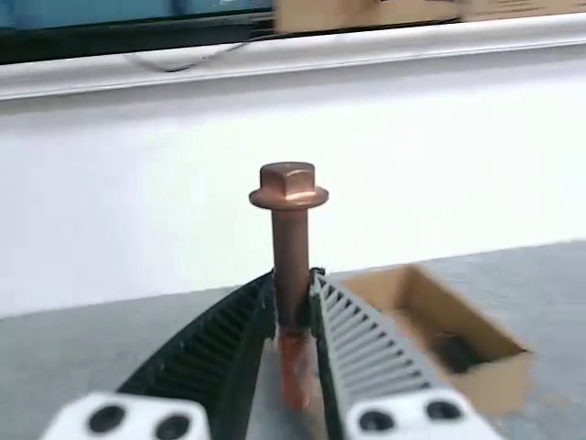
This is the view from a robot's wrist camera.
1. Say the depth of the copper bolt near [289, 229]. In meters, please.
0.112
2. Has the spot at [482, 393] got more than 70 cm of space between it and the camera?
No.
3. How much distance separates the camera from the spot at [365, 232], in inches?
19.8
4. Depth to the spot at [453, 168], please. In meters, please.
0.492
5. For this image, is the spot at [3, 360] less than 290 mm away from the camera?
No.
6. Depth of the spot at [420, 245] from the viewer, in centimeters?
51.9
